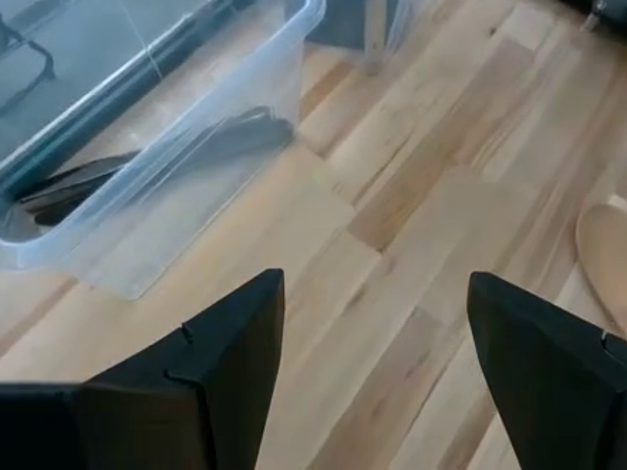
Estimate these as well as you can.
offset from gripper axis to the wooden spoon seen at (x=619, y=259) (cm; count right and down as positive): 23, 11
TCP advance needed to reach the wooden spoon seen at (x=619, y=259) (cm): 25
